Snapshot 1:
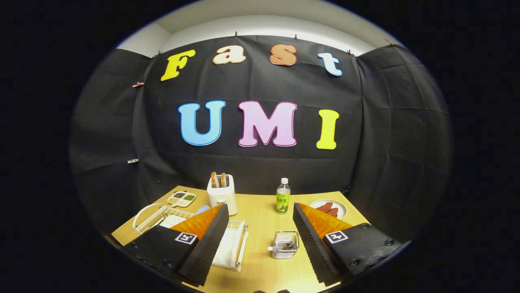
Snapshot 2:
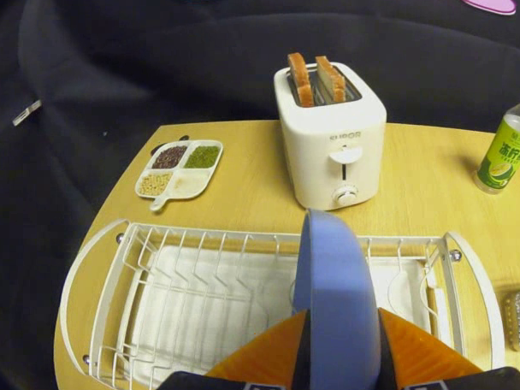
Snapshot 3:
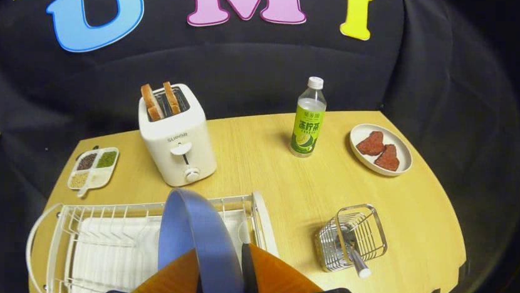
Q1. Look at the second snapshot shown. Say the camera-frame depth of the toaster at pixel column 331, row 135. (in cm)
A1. About 27.7 cm from the camera.

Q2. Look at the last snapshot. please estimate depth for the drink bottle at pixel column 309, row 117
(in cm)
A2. Around 40.9 cm.

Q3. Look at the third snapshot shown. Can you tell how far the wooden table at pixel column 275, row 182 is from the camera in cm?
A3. Approximately 42.8 cm.

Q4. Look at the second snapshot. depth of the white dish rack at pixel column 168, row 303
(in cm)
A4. The camera is 33.4 cm from the white dish rack at pixel column 168, row 303.

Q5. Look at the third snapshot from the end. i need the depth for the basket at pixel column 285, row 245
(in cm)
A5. About 32.9 cm from the camera.

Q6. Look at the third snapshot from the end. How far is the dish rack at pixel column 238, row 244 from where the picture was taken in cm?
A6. Maybe 30.6 cm.

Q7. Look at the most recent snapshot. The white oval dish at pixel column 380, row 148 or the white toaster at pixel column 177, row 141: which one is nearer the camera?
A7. Closer: the white toaster

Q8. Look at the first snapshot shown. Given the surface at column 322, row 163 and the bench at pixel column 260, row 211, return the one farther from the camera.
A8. The surface at column 322, row 163, I'd say.

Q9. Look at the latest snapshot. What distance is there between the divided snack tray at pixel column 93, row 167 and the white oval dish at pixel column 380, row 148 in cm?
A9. Close to 78.2 cm.

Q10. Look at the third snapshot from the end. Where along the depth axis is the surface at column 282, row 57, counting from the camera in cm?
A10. The depth is 69.9 cm.

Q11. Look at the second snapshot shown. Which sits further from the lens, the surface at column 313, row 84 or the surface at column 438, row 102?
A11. Probably the surface at column 438, row 102.

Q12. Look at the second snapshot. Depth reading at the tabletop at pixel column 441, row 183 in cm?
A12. Estimated at 38.4 cm.

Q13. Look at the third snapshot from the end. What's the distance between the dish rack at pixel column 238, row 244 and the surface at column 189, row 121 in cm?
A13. approx 78.1 cm

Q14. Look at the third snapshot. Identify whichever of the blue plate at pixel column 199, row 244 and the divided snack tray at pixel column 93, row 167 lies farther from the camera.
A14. That would be the divided snack tray.

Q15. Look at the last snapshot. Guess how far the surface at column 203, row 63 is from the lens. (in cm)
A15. That's 52.4 cm.

